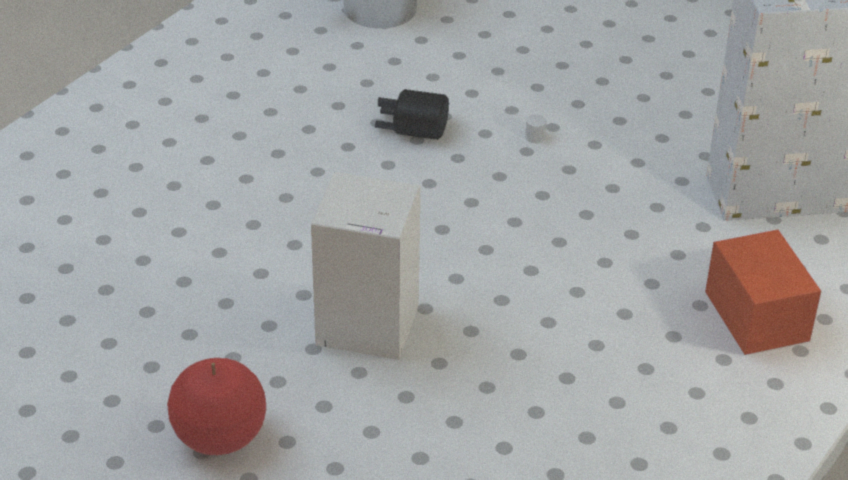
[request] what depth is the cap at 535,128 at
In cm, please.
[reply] 154 cm.
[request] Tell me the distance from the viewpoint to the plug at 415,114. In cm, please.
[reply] Roughly 153 cm.
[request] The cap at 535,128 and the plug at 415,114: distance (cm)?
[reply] The distance is about 11 cm.
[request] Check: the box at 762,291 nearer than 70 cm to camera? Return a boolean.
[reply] False
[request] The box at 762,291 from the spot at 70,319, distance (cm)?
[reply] My estimate is 55 cm.
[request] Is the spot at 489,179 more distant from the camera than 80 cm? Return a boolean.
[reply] True
